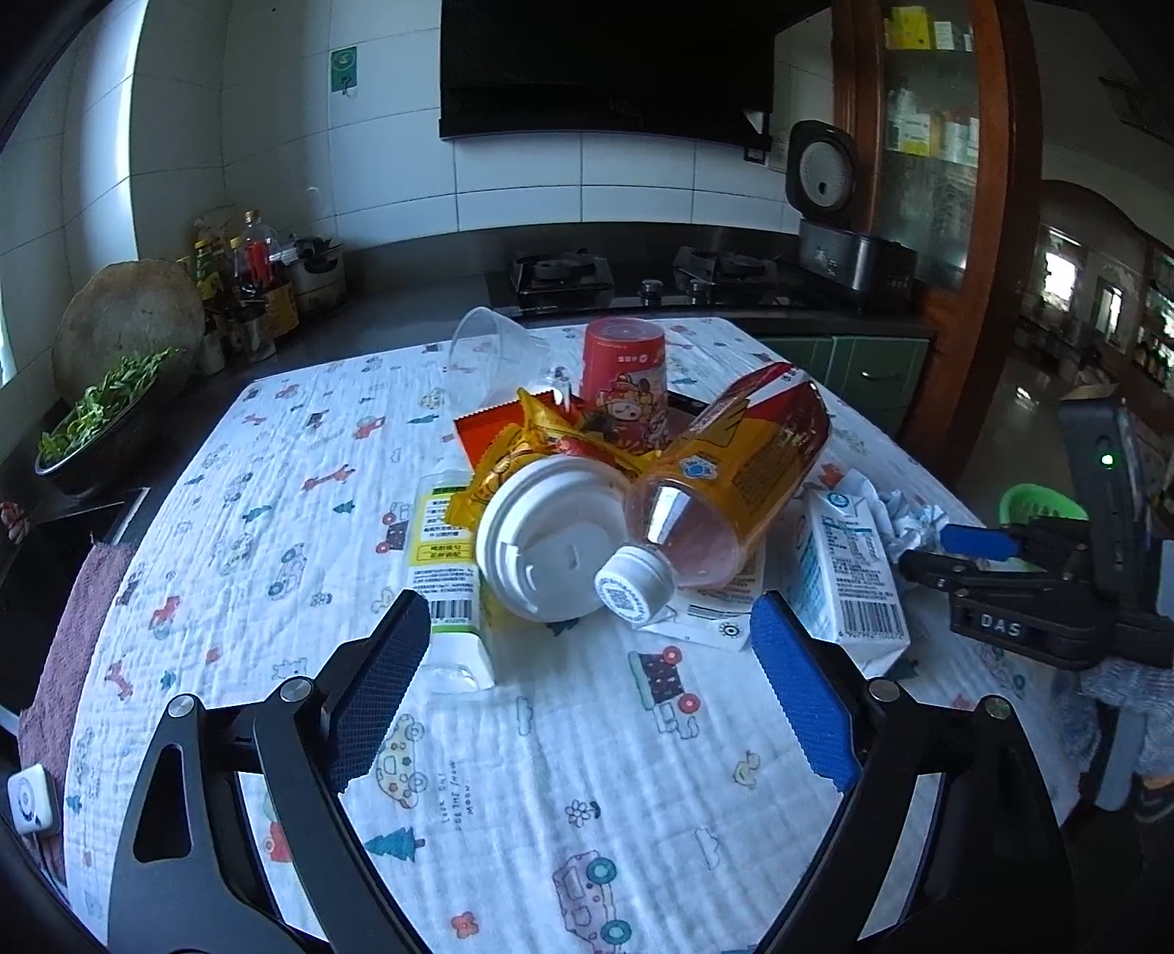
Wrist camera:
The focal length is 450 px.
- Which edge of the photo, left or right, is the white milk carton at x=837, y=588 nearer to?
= right
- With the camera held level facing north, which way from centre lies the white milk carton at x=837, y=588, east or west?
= east
